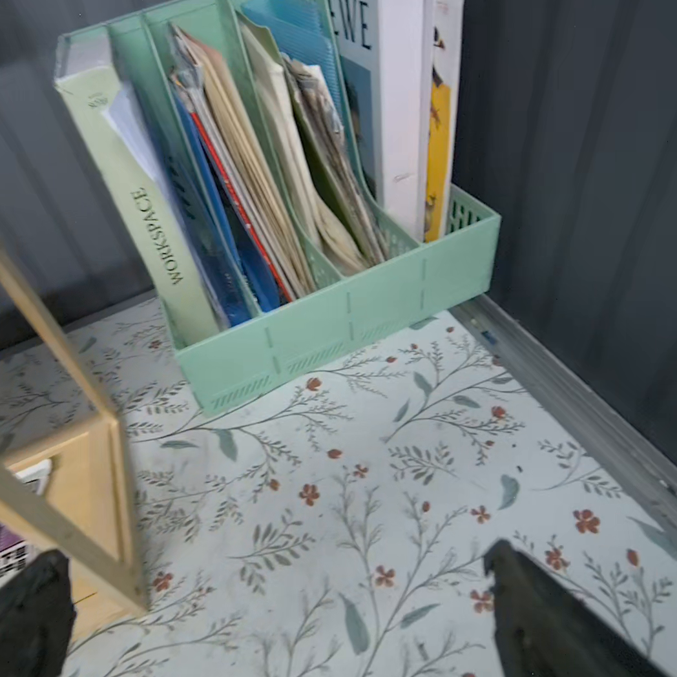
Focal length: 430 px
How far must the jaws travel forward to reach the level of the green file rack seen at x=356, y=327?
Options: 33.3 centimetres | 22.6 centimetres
33.3 centimetres

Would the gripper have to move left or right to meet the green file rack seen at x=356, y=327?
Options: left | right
right

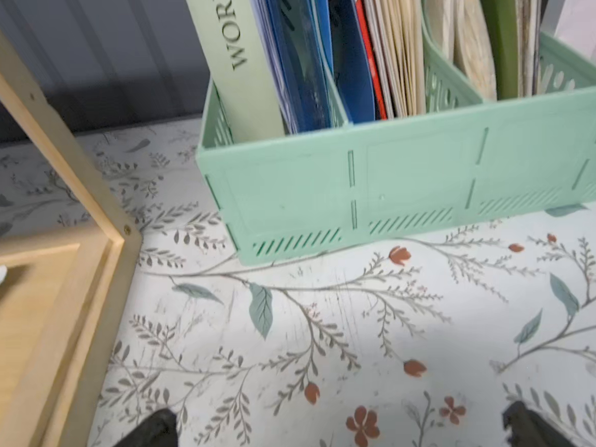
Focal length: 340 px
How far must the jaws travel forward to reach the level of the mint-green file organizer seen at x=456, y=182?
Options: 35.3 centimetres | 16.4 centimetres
16.4 centimetres

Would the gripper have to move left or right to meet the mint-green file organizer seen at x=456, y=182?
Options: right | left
right

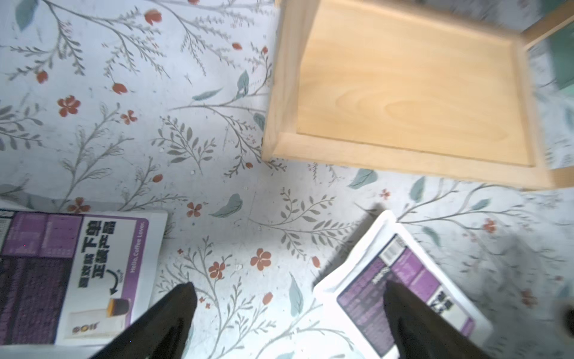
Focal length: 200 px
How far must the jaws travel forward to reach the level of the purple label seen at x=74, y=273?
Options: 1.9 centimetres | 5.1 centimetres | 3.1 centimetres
3.1 centimetres

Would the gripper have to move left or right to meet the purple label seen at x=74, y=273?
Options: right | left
left

